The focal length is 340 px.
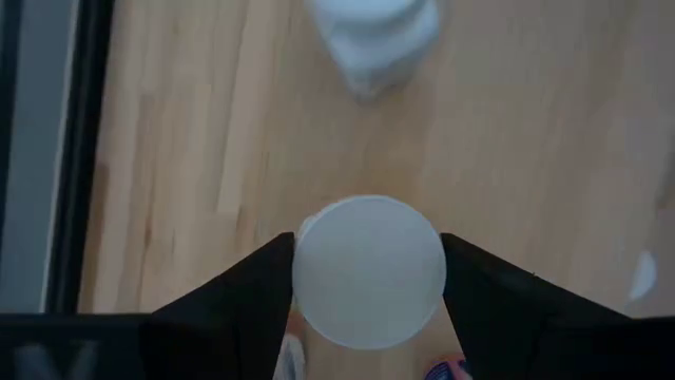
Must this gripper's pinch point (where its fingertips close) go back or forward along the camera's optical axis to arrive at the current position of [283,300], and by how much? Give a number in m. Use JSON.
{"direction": "back", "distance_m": 0.022}

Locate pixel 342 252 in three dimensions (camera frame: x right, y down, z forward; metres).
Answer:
(0.001, 0.017, 0.096)

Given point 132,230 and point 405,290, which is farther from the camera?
point 132,230

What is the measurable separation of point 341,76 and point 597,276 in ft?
0.541

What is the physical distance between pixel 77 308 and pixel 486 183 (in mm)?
409

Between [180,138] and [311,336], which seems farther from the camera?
[180,138]

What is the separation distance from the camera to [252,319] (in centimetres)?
6.6

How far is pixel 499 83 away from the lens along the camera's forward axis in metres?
0.162

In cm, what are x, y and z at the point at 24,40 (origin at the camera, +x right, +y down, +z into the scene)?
(-30.3, -14.7, 32.6)

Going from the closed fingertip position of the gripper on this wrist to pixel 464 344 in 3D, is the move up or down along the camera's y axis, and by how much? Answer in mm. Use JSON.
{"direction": "down", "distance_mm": 20}

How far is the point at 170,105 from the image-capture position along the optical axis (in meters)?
0.325

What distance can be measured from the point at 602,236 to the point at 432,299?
129mm

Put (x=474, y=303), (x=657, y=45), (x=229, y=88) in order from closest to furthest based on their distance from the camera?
(x=474, y=303)
(x=657, y=45)
(x=229, y=88)

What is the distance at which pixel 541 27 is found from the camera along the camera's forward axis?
0.516 feet

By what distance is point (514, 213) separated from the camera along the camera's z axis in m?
0.171

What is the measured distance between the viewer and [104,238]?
342mm

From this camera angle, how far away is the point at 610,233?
17.0 centimetres

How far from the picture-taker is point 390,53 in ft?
0.401

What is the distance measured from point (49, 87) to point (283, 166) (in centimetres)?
30.1

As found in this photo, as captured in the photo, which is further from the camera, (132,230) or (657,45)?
(132,230)

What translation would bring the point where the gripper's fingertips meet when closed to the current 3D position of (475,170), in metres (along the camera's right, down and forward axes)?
(0.058, -0.031, 0.061)

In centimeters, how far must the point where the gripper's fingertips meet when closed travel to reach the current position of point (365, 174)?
7.2

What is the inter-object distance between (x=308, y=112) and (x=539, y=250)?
0.137m

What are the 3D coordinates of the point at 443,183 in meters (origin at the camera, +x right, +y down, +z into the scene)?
(0.052, -0.005, 0.173)

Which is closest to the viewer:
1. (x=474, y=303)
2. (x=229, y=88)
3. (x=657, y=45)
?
(x=474, y=303)

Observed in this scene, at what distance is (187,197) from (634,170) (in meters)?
0.337

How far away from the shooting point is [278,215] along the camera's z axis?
18.0cm
